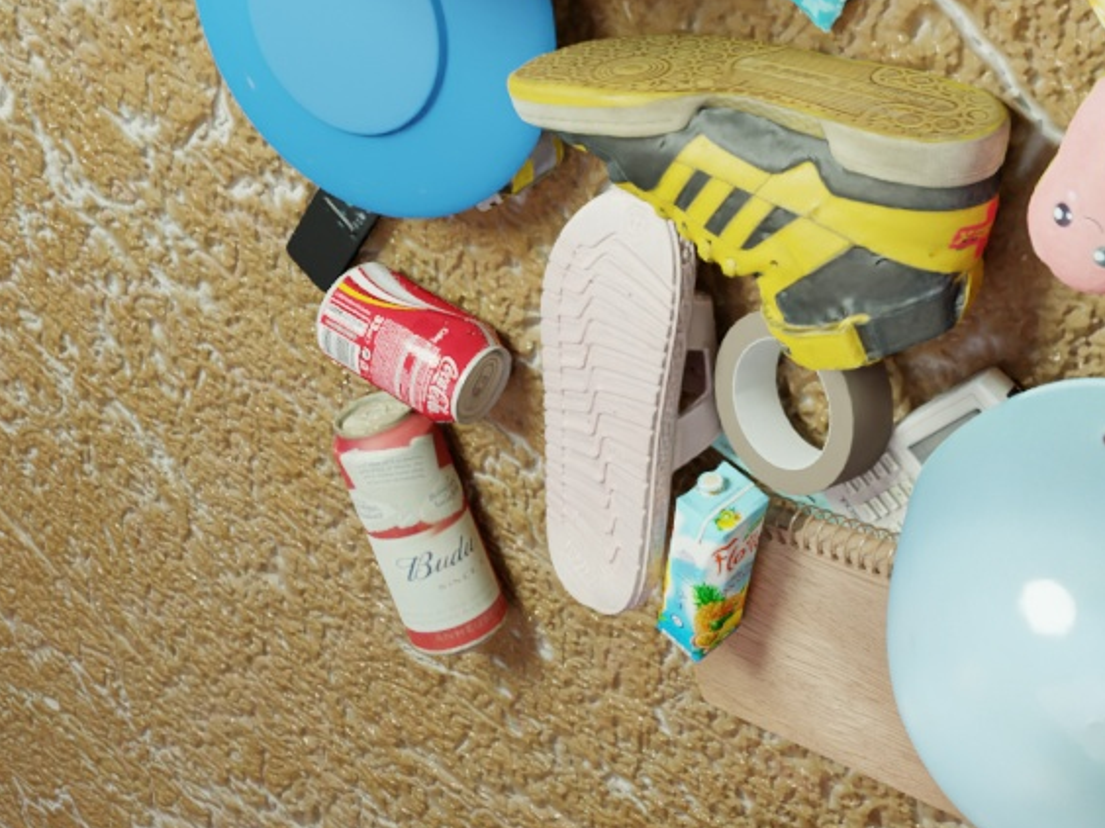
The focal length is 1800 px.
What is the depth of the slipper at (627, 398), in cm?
95.0
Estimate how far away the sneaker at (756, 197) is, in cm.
81.7
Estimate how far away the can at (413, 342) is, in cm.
104.4
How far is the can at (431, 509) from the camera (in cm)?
113.2
